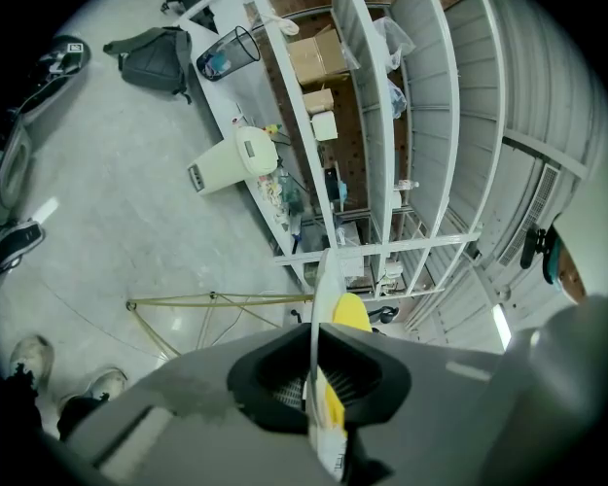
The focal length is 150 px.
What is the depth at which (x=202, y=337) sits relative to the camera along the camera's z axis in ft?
1.757

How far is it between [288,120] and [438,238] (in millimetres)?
1580

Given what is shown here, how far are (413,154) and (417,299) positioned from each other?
3.153 m

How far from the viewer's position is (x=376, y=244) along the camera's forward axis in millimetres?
1076

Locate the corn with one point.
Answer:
(349, 310)

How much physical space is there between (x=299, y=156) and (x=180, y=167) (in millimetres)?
978

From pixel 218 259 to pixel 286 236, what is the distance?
0.599 m

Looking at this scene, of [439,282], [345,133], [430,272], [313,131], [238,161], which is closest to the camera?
[238,161]

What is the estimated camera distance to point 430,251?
1.547m

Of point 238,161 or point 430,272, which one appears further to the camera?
point 430,272

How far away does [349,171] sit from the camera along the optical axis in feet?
4.220

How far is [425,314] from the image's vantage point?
7.887 ft

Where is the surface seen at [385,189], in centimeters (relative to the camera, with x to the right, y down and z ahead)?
(48.4, -32.5, 78.0)

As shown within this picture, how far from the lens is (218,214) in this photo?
0.775m

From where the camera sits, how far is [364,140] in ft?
3.363

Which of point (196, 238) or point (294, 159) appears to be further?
point (294, 159)

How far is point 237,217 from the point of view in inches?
36.64

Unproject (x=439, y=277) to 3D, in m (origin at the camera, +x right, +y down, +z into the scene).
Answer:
(1.611, 0.404, 1.344)
